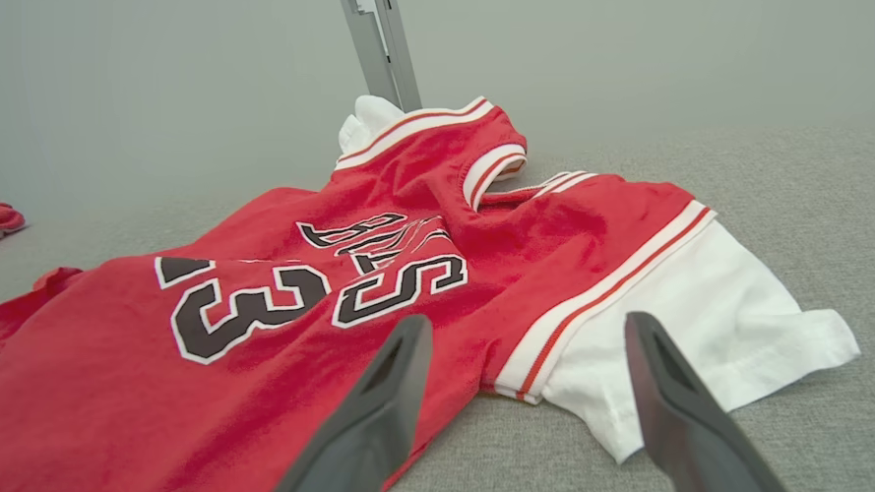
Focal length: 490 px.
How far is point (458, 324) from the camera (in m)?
0.228
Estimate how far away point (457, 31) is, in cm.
67.2
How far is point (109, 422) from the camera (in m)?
0.208
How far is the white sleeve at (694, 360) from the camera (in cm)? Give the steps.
Actual size ≈ 7.1 cm
Edge pixels: (635, 284), (733, 409)
Size in the image = √((733 − 635)² + (409 − 284)²) = 159 px
Depth = focal length × actual size / size in the image = 490 × 7.1 / 159 = 21.9 cm
